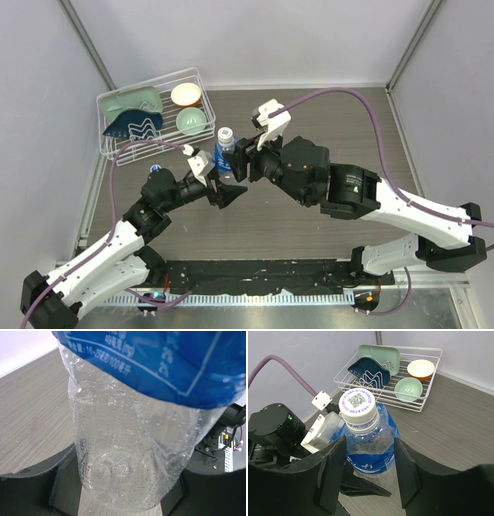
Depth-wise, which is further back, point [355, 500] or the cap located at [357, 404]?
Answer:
Point [355, 500].
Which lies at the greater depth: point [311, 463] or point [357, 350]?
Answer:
point [357, 350]
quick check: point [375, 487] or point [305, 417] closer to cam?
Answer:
Point [375, 487] is closer.
